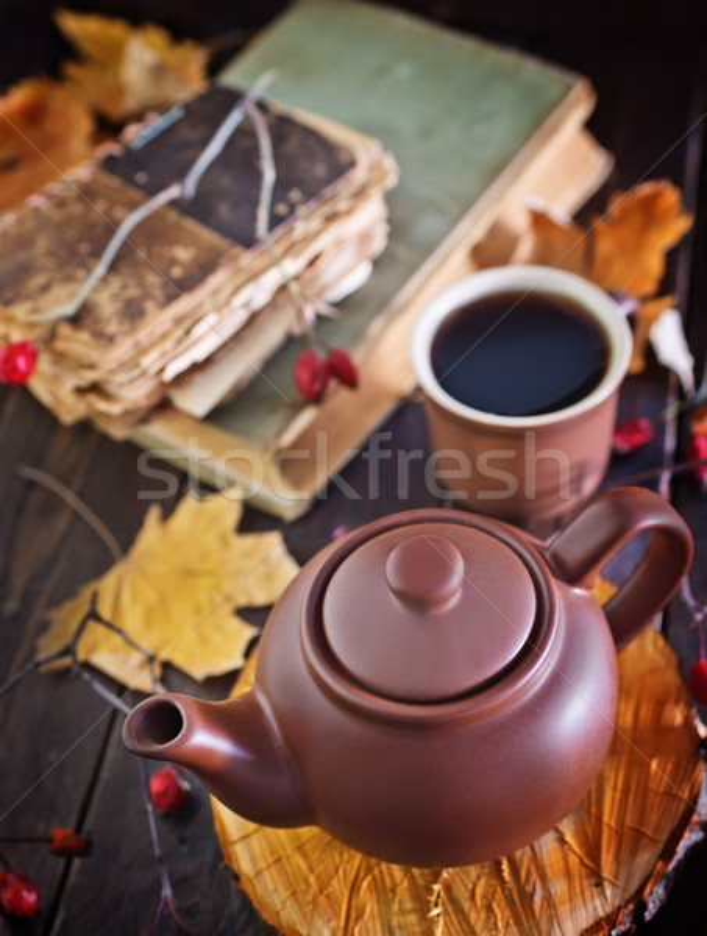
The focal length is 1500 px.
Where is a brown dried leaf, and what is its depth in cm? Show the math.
Pixel: (180, 593)
Endpoints: (39, 652), (280, 537)
Apparent size = √((280 - 39)² + (652 - 537)²) = 267 px
Actual size ≈ 11.7 cm
Depth = focal length × actual size / apparent size = 1500 × 11.7 / 267 = 65.7 cm
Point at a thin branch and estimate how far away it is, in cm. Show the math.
Pixel: (163, 198)
Endpoints: (50, 320), (275, 74)
Apparent size = √((275 - 50)² + (320 - 74)²) = 333 px
Actual size ≈ 15.3 cm
Depth = focal length × actual size / apparent size = 1500 × 15.3 / 333 = 68.9 cm
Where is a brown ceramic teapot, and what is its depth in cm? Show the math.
Pixel: (433, 685)
Endpoints: (208, 783), (685, 568)
Apparent size = √((685 - 208)² + (783 - 568)²) = 523 px
Actual size ≈ 17.5 cm
Depth = focal length × actual size / apparent size = 1500 × 17.5 / 523 = 50.2 cm
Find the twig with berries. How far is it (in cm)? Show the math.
Pixel: (311, 354)
Endpoints: (245, 105), (320, 398)
Apparent size = √((320 - 245)² + (398 - 105)²) = 302 px
Actual size ≈ 13.3 cm
Depth = focal length × actual size / apparent size = 1500 × 13.3 / 302 = 66.1 cm
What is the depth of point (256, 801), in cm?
50.8
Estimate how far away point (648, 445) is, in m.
0.680
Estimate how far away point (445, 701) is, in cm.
49.0
